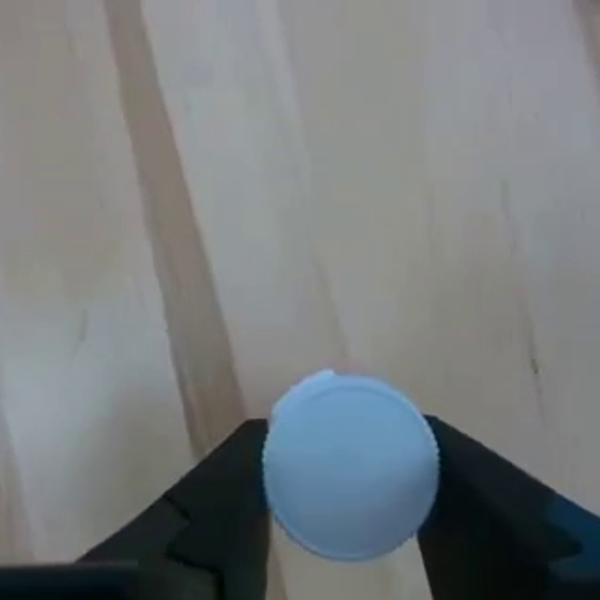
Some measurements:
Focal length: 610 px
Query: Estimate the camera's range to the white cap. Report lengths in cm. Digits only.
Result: 8.8
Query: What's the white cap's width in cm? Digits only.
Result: 2.5
